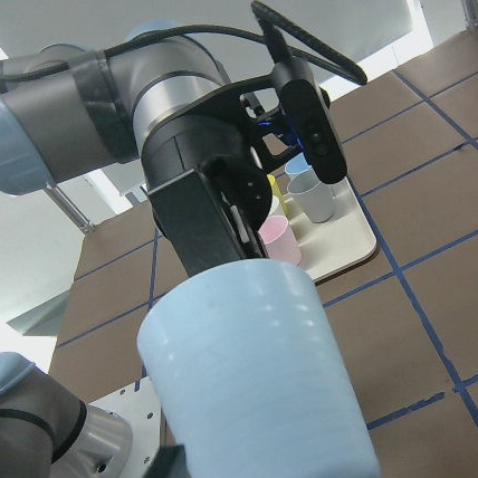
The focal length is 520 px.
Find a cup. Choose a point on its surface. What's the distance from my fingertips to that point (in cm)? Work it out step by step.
Where the fingertips would meet: at (342, 458), depth ≈ 16.0 cm
Cup: at (309, 192), depth ≈ 97.7 cm
Forward = object depth - fingertip depth = 97.7 - 16.0 = 81.7 cm
Right of the fingertips ≈ -0.7 cm
Down from the fingertips ≈ -19.6 cm
Straight-line distance = √(forward² + right² + down²) = √(81.7² + (-0.7)² + (-19.6)²) = 84.0 cm
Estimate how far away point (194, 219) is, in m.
0.238
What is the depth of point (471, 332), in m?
0.685
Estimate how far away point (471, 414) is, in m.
0.604
